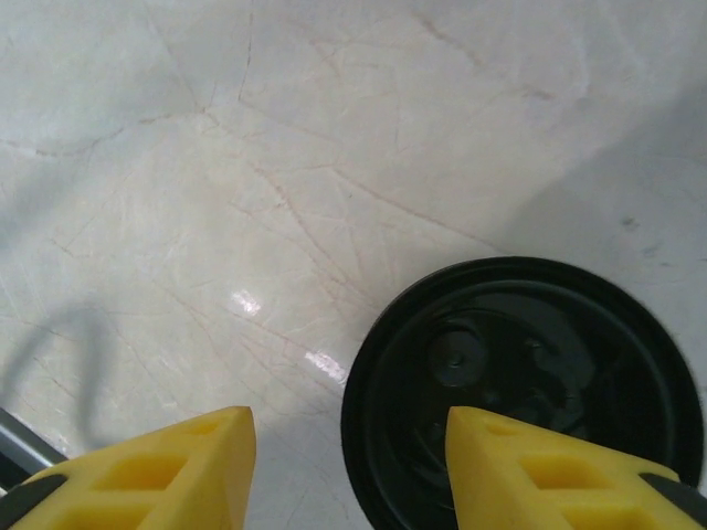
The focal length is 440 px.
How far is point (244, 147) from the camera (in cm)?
14.7
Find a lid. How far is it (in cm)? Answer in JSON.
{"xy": [528, 339], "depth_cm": 12.5}
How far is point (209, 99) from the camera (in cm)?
14.6
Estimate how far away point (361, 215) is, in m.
0.146
